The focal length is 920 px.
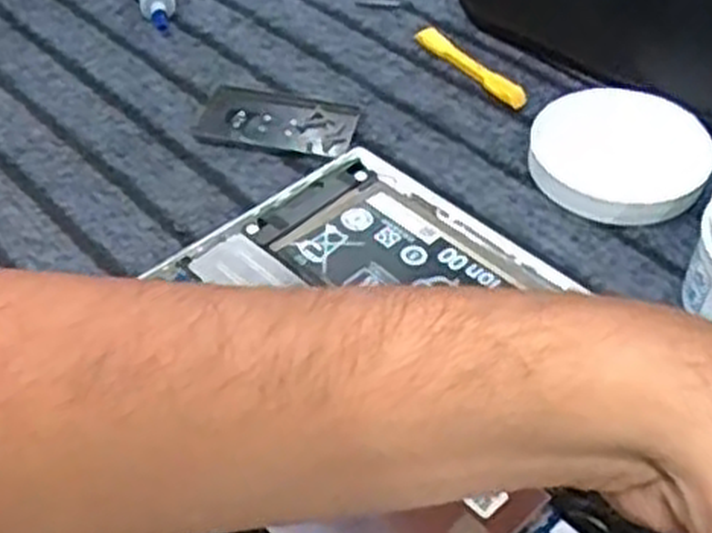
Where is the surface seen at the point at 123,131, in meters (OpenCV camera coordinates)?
(-0.123, -0.071, 0.474)

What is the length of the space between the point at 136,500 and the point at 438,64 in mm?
339

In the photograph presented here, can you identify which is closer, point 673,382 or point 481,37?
point 673,382

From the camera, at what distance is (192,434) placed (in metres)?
0.23

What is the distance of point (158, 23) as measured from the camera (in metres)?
0.53

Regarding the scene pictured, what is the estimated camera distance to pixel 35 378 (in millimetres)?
219

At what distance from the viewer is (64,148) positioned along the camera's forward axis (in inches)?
18.29

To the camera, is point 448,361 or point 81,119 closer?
point 448,361

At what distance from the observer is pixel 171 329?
0.23 m

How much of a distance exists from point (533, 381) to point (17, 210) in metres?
0.30

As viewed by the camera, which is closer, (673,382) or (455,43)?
(673,382)

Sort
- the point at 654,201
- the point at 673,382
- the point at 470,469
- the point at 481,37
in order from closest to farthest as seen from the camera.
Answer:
the point at 673,382
the point at 470,469
the point at 654,201
the point at 481,37

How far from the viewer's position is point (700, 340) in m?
0.22

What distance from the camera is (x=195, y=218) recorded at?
43.4 cm

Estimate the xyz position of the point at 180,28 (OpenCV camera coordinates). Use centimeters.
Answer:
(-10.5, -14.3, 53.8)

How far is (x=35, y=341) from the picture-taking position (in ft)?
0.73

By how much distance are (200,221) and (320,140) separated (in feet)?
0.26

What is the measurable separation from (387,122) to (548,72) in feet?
0.31

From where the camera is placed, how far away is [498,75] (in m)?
0.50

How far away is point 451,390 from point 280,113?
293 millimetres

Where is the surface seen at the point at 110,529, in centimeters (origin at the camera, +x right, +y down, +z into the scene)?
(-6.8, 7.3, 25.0)

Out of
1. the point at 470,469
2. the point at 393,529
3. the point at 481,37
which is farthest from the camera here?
the point at 481,37

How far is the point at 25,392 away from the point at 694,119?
0.34 metres
